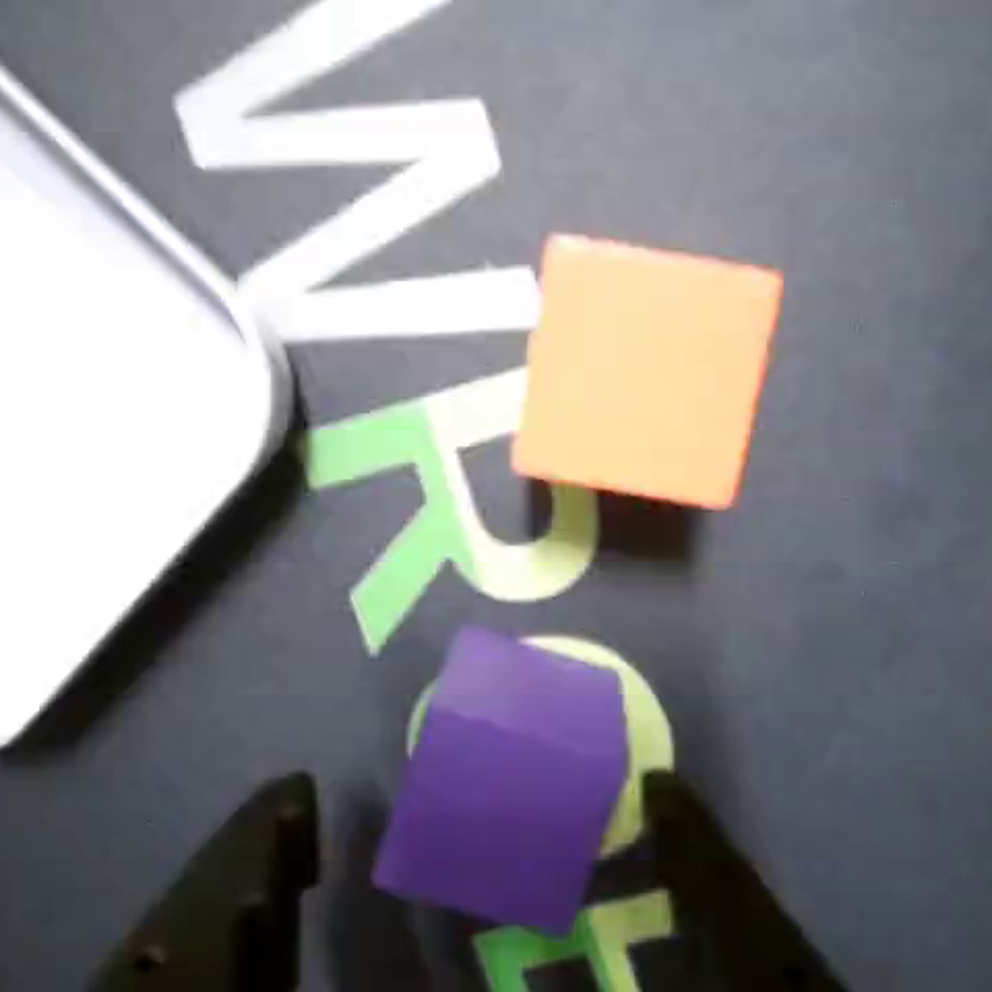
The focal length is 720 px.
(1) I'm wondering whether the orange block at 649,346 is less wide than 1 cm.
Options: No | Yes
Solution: No
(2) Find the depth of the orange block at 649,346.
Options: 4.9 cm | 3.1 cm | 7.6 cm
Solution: 7.6 cm
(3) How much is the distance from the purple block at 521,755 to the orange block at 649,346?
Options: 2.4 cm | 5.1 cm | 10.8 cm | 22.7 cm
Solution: 5.1 cm
